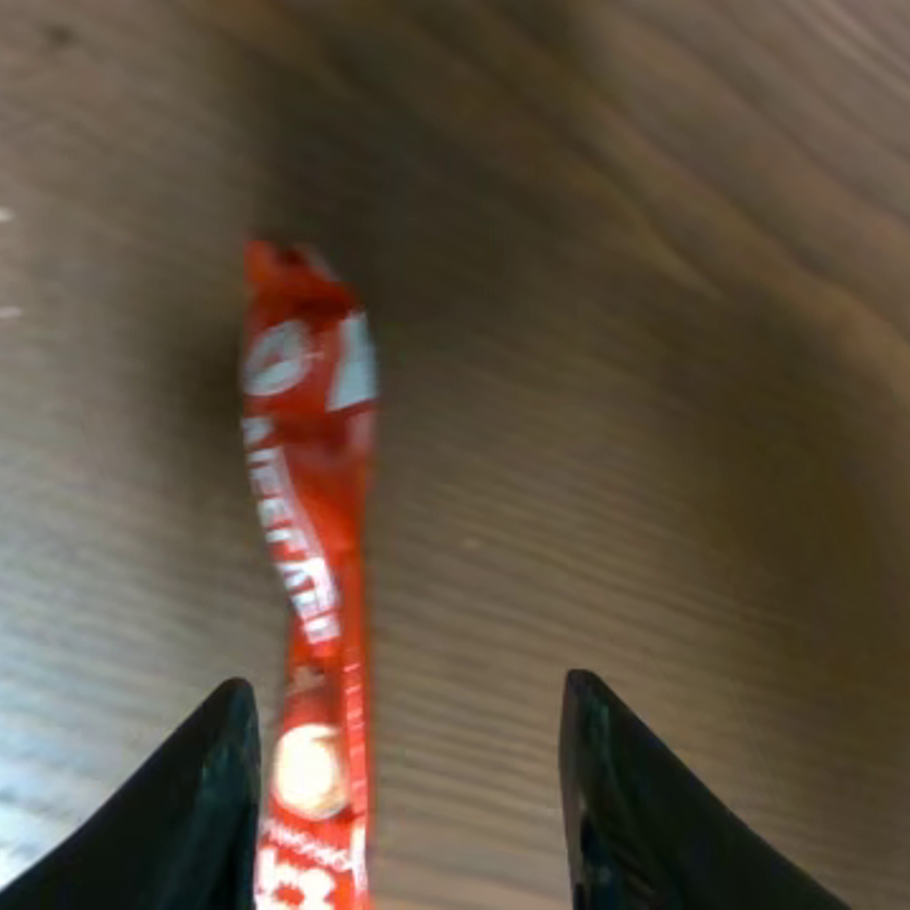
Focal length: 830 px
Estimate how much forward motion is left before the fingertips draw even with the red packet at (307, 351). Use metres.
Approximately 0.076 m
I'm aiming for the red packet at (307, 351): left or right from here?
Left
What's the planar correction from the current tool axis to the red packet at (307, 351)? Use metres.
Left: 0.017 m; up: 0.024 m
